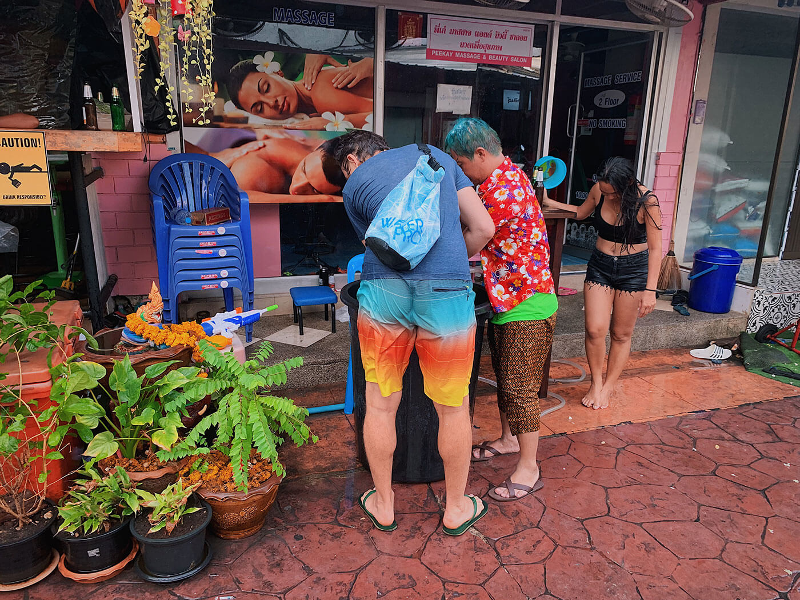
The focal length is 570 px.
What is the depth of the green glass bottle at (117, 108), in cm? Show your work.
Edges: (115, 86), (119, 131)
True size ≈ 29.0 cm
Size in the image = sqrt((119 - 115)^2 + (131 - 86)^2) = 45 px
Distance from the camera = focal length * true size / size in the image = 570 * 29.0 / 45 = 367.3 cm
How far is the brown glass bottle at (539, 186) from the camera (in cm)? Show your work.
Edges: (538, 167), (542, 206)
True size ≈ 26.0 cm
Size in the image = sqrt((542 - 538)^2 + (206 - 167)^2) = 39 px
Distance from the camera = focal length * true size / size in the image = 570 * 26.0 / 39 = 380.0 cm
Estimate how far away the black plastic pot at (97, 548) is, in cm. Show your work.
Edges: (58, 547), (130, 531)
True size ≈ 30.3 cm
Size in the image = sqrt((130 - 58)^2 + (547 - 531)^2) = 74 px
Distance from the camera = focal length * true size / size in the image = 570 * 30.3 / 74 = 233.4 cm
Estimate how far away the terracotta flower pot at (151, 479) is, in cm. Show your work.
Edges: (129, 476), (182, 465)
True size ≈ 23.9 cm
Size in the image = sqrt((182 - 129)^2 + (476 - 465)^2) = 54 px
Distance from the camera = focal length * true size / size in the image = 570 * 23.9 / 54 = 252.3 cm
